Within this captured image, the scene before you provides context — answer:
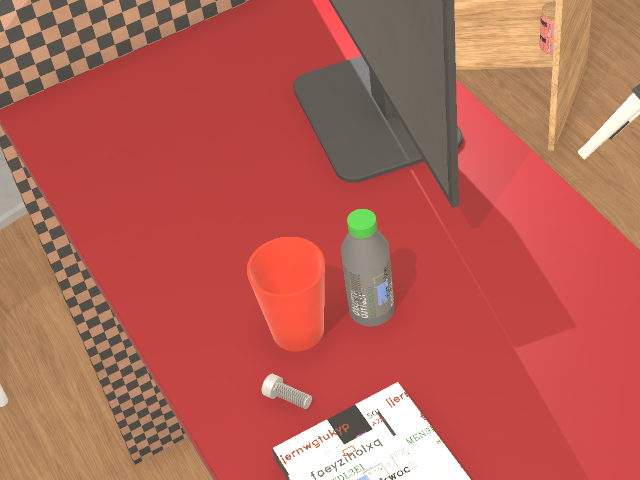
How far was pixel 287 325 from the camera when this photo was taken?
1.28 m

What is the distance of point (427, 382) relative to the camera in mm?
1278

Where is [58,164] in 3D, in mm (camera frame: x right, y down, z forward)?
(-344, -99, 1566)

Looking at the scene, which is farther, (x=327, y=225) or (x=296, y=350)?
(x=327, y=225)

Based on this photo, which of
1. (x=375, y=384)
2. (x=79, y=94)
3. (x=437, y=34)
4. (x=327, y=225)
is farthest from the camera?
(x=79, y=94)

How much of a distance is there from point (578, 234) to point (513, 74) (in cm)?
165.0

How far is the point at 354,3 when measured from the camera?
1.47 m

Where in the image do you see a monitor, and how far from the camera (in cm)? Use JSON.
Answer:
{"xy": [397, 75], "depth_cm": 137.6}

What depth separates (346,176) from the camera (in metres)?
1.48

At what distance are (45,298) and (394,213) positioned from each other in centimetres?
140.4

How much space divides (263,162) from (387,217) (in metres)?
0.19

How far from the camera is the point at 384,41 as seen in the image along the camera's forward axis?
1384mm

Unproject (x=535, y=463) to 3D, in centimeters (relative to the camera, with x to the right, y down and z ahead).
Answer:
(21.7, 22.5, 120.0)

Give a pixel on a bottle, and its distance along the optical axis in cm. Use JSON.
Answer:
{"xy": [367, 270], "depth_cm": 126.3}

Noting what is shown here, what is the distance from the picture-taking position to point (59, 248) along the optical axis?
187.4 centimetres

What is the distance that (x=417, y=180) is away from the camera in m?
1.48

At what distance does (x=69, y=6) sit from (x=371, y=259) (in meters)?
0.62

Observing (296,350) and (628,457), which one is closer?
(628,457)

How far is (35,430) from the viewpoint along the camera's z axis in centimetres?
241.9
